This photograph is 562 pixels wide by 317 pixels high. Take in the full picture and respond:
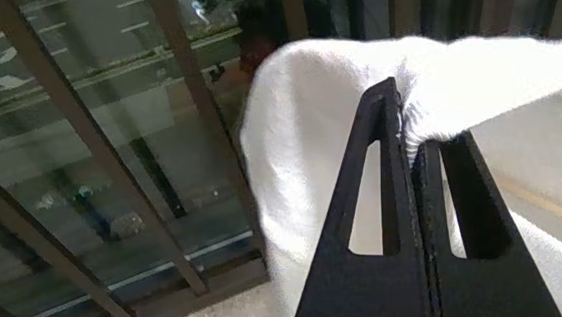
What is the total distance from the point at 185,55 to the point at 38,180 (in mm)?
249

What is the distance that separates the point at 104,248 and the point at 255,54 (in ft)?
1.283

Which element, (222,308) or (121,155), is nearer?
(121,155)

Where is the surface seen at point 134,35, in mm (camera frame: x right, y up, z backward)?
(-156, 133, -599)

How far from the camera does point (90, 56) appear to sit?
0.600 meters

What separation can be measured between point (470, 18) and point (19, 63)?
0.550 m

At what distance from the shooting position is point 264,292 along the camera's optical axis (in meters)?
1.048

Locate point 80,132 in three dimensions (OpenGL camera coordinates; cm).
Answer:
(-23.3, 3.2, -67.0)

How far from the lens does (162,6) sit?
1.895 ft

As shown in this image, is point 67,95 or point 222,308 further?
point 222,308

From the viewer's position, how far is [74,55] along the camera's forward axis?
59.5 cm

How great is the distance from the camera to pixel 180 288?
102.1 centimetres

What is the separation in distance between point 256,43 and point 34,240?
0.404 meters

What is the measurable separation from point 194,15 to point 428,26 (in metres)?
0.321

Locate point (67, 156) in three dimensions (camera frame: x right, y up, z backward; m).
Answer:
(-0.256, 0.004, -0.697)

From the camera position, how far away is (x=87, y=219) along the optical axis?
793mm

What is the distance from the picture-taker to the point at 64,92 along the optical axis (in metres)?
0.622

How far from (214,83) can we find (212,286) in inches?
19.07

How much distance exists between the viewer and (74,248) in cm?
83.1

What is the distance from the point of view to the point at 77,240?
821mm
